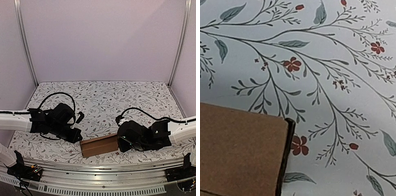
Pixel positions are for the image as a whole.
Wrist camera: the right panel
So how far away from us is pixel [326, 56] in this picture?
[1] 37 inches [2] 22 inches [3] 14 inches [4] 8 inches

[4] 8 inches

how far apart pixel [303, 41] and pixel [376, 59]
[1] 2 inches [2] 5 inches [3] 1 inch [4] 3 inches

[4] 3 inches

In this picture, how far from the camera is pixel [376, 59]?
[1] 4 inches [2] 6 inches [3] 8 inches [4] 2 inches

[3] 8 inches

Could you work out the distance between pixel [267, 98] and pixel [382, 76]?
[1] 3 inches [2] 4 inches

[2] 4 inches

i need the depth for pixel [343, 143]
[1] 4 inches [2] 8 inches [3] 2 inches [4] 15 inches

[2] 8 inches

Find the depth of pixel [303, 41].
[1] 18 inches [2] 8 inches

[2] 8 inches

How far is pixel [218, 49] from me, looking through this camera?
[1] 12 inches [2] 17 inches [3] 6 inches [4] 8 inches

[4] 8 inches

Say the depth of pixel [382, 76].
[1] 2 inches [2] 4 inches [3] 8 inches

[3] 8 inches

